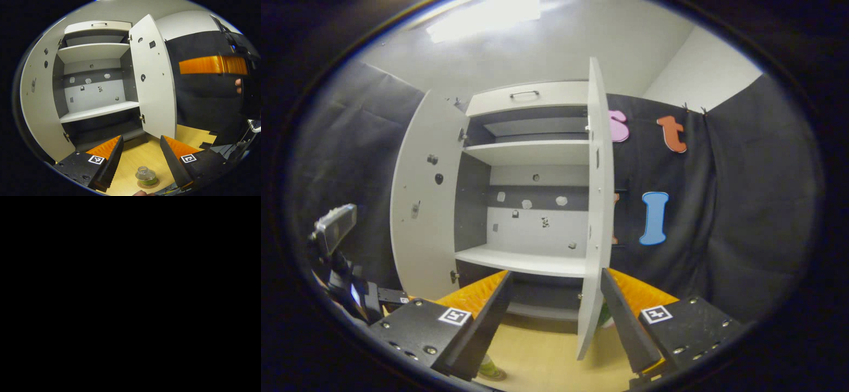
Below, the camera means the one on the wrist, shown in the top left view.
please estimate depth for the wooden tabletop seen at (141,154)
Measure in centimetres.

About 42.6 centimetres.

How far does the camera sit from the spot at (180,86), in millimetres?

About 948 millimetres.

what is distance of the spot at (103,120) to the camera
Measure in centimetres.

About 64.7 centimetres.

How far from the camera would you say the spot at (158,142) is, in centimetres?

About 51.5 centimetres.

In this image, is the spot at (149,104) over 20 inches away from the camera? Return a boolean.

False

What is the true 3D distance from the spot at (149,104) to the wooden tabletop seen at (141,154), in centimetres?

About 36.7 centimetres.

